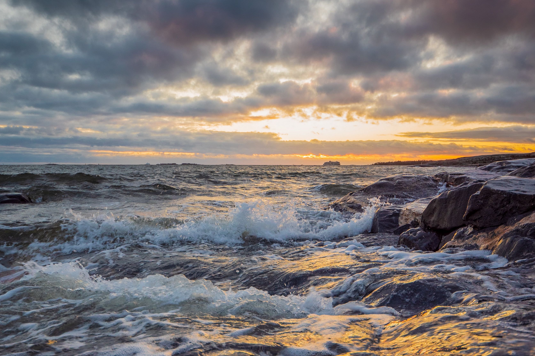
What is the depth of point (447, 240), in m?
4.90
